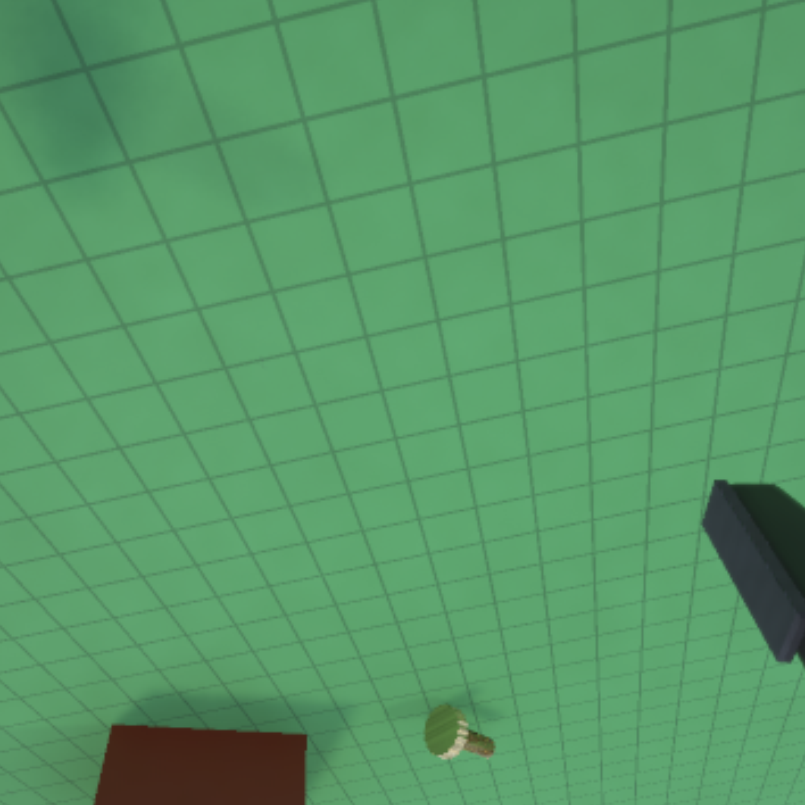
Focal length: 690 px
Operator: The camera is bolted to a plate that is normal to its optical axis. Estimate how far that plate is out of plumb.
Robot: 49°
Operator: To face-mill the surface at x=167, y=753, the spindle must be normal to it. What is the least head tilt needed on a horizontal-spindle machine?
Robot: 0°
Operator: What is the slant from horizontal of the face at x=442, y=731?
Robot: 90°
